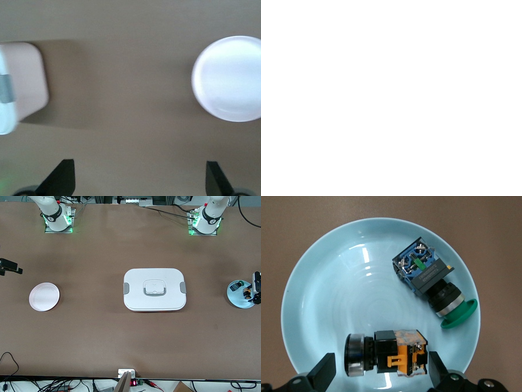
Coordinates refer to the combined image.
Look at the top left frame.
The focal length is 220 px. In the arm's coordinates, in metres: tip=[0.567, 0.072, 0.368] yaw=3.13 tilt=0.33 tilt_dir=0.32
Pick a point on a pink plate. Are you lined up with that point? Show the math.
Pink plate: at (239, 78)
Going straight down, the gripper lands at: (200, 76)
Offset right in the picture ≈ 0.081 m
Offset up in the picture ≈ 0.000 m
Picture right, in the arm's axes = (cos(yaw), sin(yaw)) = (cos(3.13), sin(3.13)) = (-1.000, 0.012)
Picture up, in the arm's axes = (-sin(yaw), cos(yaw)) = (-0.012, -1.000)
Move = offset right × picture right + offset up × picture up = 0.081 × (-1.000, 0.012) + 0.000 × (-0.012, -1.000) = (-0.081, 0.001) m
Goal = tip + move = (0.567, 0.072) + (-0.081, 0.001) = (0.486, 0.073) m
Distance to move = √((-0.081)² + 0.001²) = 0.081 m
Lined up (within 0.02 m)? 0.081 ≥ 0.02, so no
